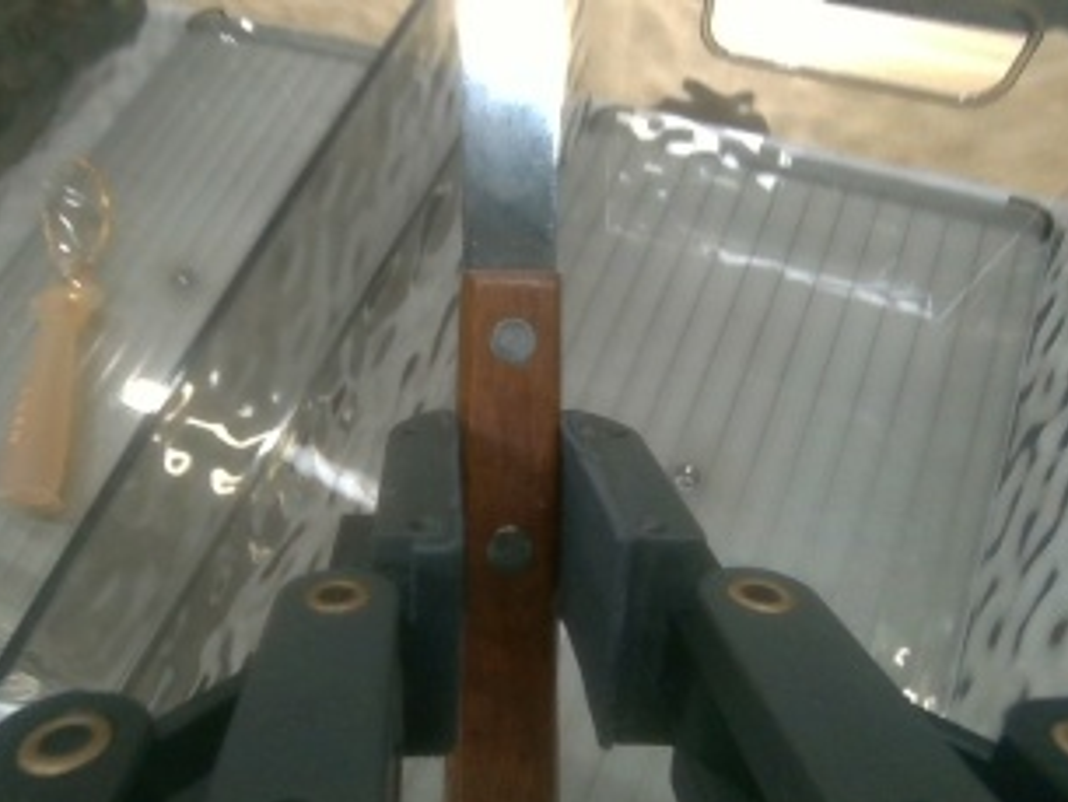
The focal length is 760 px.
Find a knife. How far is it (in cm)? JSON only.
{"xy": [509, 292], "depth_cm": 8.5}
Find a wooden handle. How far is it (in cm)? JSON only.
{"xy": [36, 450], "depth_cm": 24.1}
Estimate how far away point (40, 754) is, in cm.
5.4
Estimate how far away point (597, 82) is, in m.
0.27
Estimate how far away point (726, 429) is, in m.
0.22
